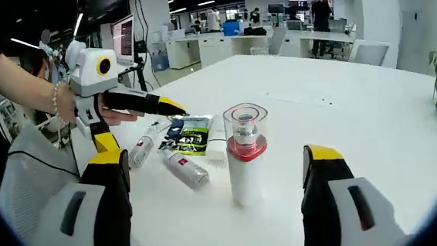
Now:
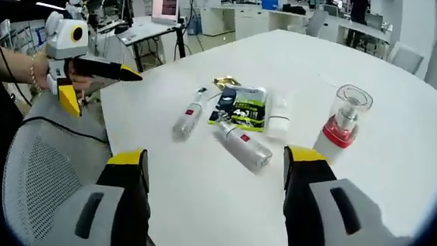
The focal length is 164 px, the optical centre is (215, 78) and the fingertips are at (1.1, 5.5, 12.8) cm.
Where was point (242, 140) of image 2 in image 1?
[179, 164]
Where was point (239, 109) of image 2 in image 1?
[185, 137]
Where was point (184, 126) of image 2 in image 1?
[136, 156]
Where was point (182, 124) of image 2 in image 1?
[134, 154]
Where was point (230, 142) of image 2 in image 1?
[172, 166]
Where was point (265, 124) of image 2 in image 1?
[206, 148]
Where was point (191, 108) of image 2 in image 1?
[142, 140]
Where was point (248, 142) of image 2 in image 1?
[186, 165]
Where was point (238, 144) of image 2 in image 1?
[177, 167]
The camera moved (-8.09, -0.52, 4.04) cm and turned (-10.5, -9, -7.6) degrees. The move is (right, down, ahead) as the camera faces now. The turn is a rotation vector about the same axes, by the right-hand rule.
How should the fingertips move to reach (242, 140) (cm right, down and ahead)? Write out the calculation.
In image 1: (179, 164)
Lens distortion: too large to triangulate
Depth ~ 25.4 cm
Right of the camera ~ 4.4 cm
Down from the camera ~ 10.2 cm
Offset = (right, down, depth) - fingertips = (4.4, 10.2, 25.4) - (1.1, 5.5, 12.8) = (3.3, 4.7, 12.6) cm
Between the fingers? no
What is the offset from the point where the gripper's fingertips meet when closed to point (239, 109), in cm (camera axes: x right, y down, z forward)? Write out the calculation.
In image 1: (185, 137)
Lens distortion: too large to triangulate
Depth ~ 36.3 cm
Right of the camera ~ 5.5 cm
Down from the camera ~ 7.0 cm
Offset = (right, down, depth) - fingertips = (5.5, 7.0, 36.3) - (1.1, 5.5, 12.8) = (4.4, 1.5, 23.5) cm
Between the fingers? no
